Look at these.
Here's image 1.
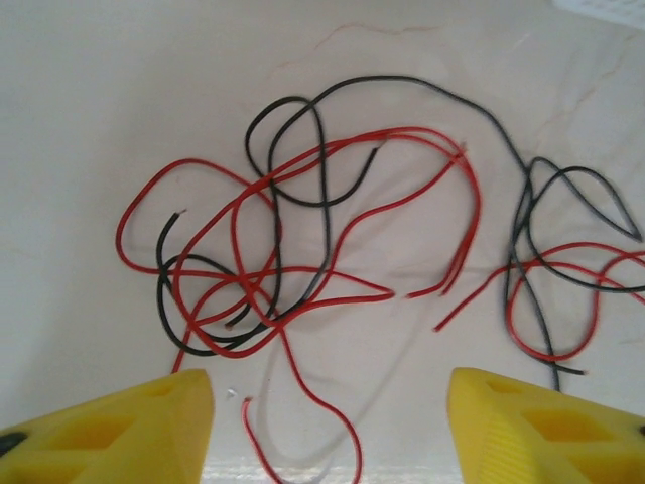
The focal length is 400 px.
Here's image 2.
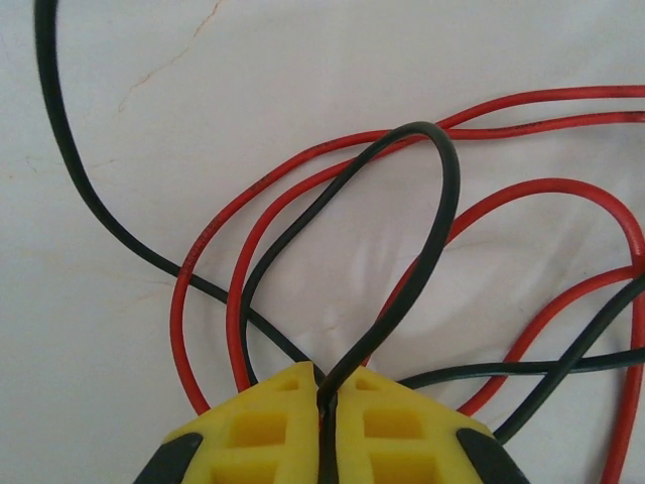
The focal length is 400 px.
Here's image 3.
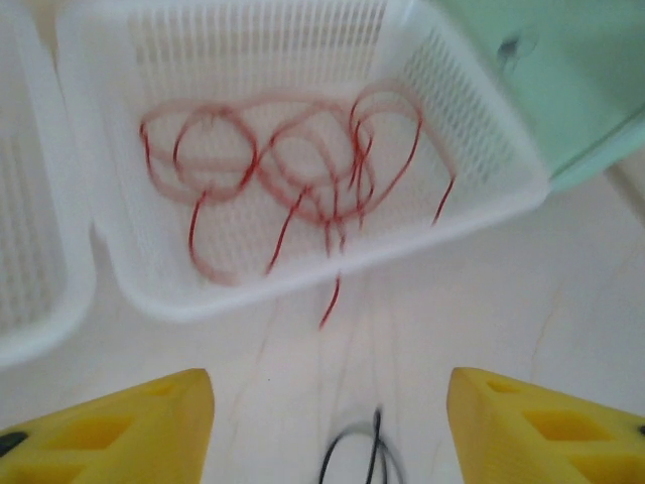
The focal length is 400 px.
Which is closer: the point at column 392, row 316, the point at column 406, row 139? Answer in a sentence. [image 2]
When the point at column 392, row 316 and the point at column 406, row 139 are compared by distance to the camera, the closer is the point at column 392, row 316.
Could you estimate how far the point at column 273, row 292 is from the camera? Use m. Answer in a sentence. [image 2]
The point at column 273, row 292 has a depth from the camera of 0.115m.
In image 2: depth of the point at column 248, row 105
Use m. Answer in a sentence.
The camera depth at the point at column 248, row 105 is 0.132m.
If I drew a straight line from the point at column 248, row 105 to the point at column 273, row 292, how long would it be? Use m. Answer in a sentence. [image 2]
The 3D distance between the point at column 248, row 105 and the point at column 273, row 292 comes to 0.063m.
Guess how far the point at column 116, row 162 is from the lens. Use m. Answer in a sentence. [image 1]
Along the camera's viewing axis, the point at column 116, row 162 is 0.237m out.
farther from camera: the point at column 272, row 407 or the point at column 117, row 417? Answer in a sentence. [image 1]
Comparing the point at column 272, row 407 with the point at column 117, row 417, the object at greater depth is the point at column 272, row 407.
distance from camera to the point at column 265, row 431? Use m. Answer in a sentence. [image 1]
The distance between the lens and the point at column 265, row 431 is 0.233m.
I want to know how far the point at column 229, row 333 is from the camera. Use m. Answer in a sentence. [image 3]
In camera coordinates, the point at column 229, row 333 has a depth of 0.322m.
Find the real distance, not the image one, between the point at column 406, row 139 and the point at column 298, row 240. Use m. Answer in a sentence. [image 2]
The actual distance between the point at column 406, row 139 and the point at column 298, row 240 is close to 0.045m.
